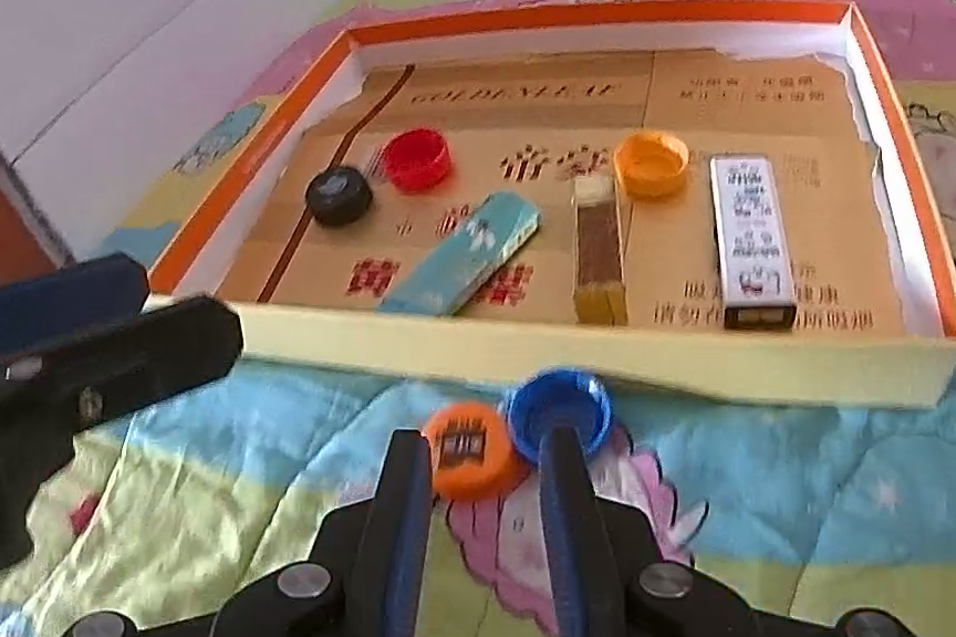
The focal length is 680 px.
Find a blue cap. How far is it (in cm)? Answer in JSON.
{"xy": [562, 397], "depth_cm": 20.8}
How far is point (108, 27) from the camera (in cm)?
34.6
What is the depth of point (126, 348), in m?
0.12
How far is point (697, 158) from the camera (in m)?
0.28
